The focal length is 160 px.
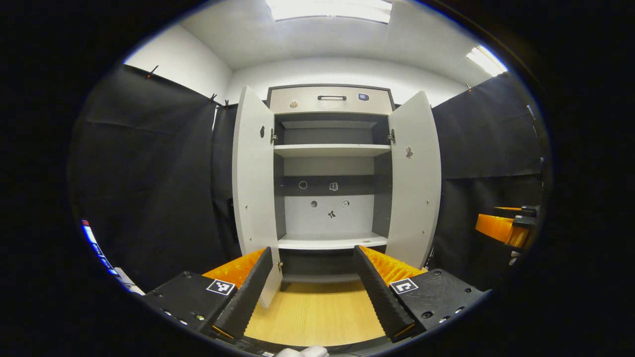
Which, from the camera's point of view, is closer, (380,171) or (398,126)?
(398,126)

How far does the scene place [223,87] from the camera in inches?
54.02

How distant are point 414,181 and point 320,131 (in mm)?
554

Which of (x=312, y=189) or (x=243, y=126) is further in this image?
(x=312, y=189)

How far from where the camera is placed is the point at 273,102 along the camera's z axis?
1.789ft

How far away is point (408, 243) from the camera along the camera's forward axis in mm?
390

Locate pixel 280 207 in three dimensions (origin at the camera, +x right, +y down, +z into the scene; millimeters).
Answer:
(-160, 138, 710)

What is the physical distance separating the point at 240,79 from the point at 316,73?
0.95 metres

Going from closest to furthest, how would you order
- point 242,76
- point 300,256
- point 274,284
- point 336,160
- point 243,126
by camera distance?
point 243,126
point 274,284
point 300,256
point 336,160
point 242,76

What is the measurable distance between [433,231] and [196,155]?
1213 millimetres

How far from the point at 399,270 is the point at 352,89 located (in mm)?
679

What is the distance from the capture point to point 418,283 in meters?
0.06

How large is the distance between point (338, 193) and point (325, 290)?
1.891 ft

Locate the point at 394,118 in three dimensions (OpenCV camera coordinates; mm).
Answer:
(287, -258, 485)

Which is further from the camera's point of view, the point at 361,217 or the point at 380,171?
the point at 361,217

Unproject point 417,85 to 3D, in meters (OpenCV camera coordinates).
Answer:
(1.266, -1.332, 1.304)

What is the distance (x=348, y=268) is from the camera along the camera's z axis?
0.67 m

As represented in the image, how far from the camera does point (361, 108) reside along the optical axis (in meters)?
0.54

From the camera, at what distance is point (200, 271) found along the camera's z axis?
2.231 feet

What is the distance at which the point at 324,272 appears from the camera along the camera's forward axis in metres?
0.64

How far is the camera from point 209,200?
0.90 m

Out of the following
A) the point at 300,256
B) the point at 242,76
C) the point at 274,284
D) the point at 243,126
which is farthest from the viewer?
the point at 242,76

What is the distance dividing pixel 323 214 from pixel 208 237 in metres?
0.80
